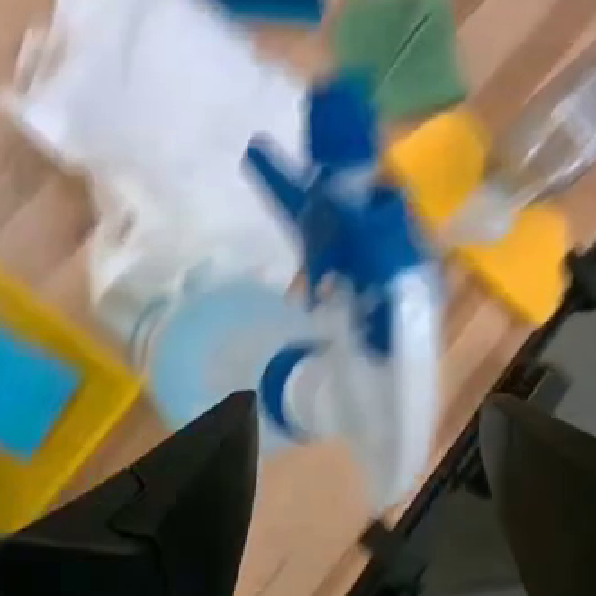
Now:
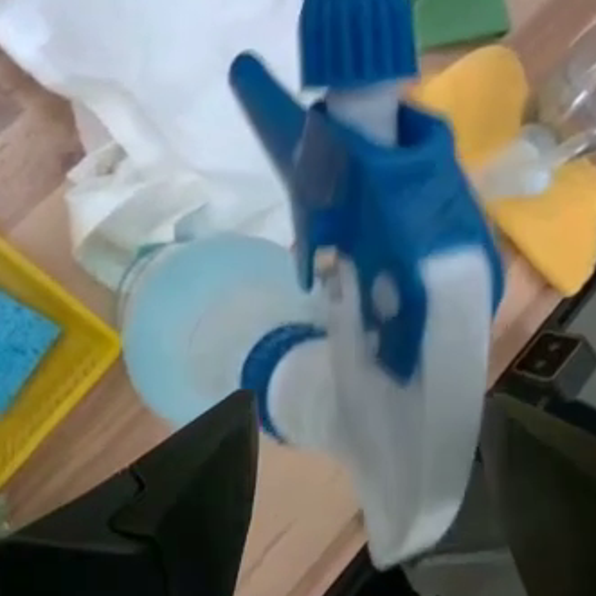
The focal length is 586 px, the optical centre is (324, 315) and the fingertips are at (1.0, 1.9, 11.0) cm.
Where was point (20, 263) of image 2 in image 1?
[47, 319]
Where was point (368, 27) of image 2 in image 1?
[353, 124]
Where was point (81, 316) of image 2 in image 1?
[101, 363]
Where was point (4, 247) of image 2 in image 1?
[33, 306]
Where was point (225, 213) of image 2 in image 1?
[225, 267]
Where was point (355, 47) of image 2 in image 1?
[344, 136]
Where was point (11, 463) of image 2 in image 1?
[41, 498]
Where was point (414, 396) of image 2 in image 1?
[389, 369]
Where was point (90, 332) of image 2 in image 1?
[110, 377]
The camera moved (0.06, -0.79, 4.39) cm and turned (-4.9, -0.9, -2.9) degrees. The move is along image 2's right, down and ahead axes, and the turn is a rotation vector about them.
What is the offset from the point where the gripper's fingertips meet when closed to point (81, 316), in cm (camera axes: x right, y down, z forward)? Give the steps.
Match in image 1: (101, 363)
Lens distortion: small
With the camera's turn undone = (101, 363) rotated by (4.9, 0.9, 2.9) degrees = (111, 302)
Parallax in x = 111 − 81 = 30 px
Pixels from centre = 111 − 324 = -213 px
Depth = (focal length × move right − pixels from centre × move ahead) ÷ parallax = (586 × 0.06 − (-213) × 4.39) ÷ 30 = (35.16 − (-935.07)) ÷ 30 = 970.23 ÷ 30 = 32.3 cm
Right of the camera = (x − centre x) × depth ÷ focal length = (81 − 324) × 32.3 ÷ 586 = -13.4 cm
Down from the camera = (y − centre y) × depth ÷ focal length = (316 − 315) × 32.3 ÷ 586 = 0.1 cm
Offset = (right, down, depth) − fingertips = (-13.4, 0.1, 32.3) − (1.0, 1.9, 11.0) = (-14.4, -1.8, 21.3) cm
Between the fingers? no
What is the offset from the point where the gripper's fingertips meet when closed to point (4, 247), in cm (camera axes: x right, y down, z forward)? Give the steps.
Match in image 1: (33, 306)
Lens distortion: small
With the camera's turn undone = (33, 306) rotated by (4.9, 0.9, 2.9) degrees = (45, 241)
Parallax in x = 45 − 4 = 41 px
Pixels from centre = 45 − 324 = -279 px
Depth = (focal length × move right − pixels from centre × move ahead) ÷ parallax = (586 × 0.06 − (-279) × 4.39) ÷ 41 = (35.16 − (-1224.81)) ÷ 41 = 1259.97 ÷ 41 = 30.7 cm
Right of the camera = (x − centre x) × depth ÷ focal length = (4 − 324) × 30.7 ÷ 586 = -16.8 cm
Down from the camera = (y − centre y) × depth ÷ focal length = (247 − 315) × 30.7 ÷ 586 = -3.6 cm
Offset = (right, down, depth) − fingertips = (-16.8, -3.6, 30.7) − (1.0, 1.9, 11.0) = (-17.8, -5.5, 19.7) cm
Between the fingers? no
